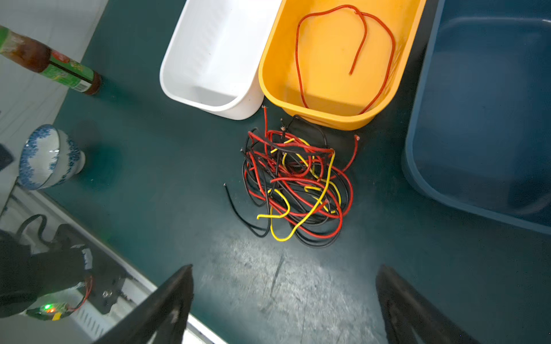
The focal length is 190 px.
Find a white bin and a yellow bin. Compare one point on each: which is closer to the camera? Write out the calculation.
White bin: pixel (209, 67), depth: about 35.4 cm
Yellow bin: pixel (339, 93), depth: about 27.7 cm
Compare the depths: 27.7 < 35.4
Answer: yellow bin
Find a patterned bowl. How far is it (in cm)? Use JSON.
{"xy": [58, 159], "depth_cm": 35.0}
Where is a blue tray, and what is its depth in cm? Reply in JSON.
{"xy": [477, 159], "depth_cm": 21.9}
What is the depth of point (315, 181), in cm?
22.7
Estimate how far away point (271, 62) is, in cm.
25.8
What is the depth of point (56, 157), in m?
0.347
